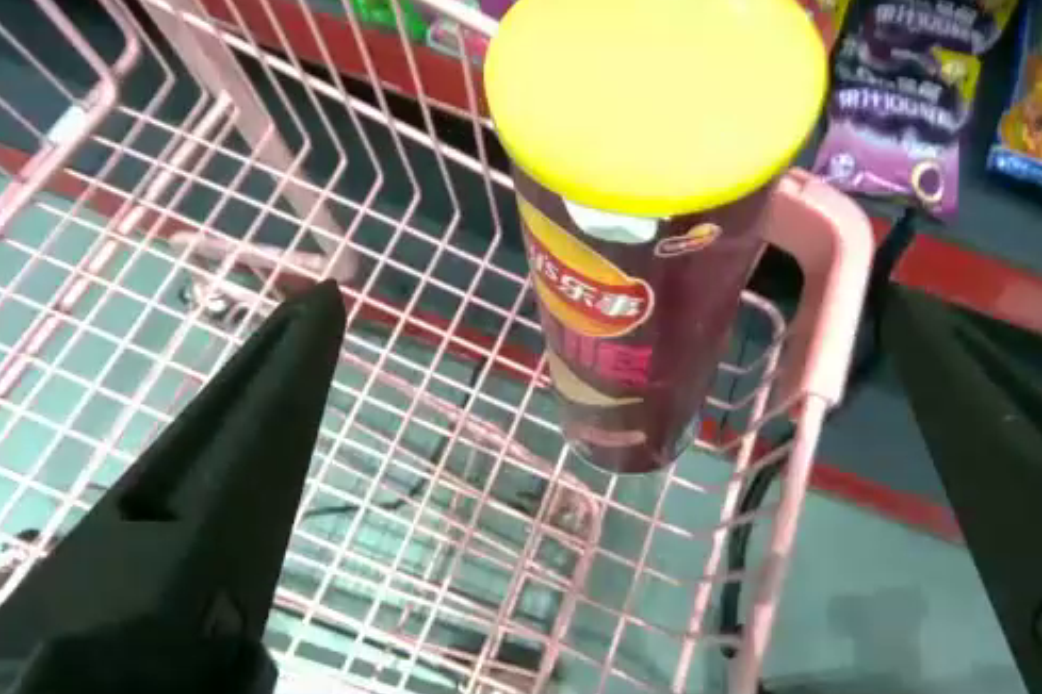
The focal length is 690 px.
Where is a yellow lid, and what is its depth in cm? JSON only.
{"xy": [659, 54], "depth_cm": 14.6}
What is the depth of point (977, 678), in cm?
90.2
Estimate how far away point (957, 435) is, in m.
0.106
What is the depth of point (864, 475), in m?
0.867
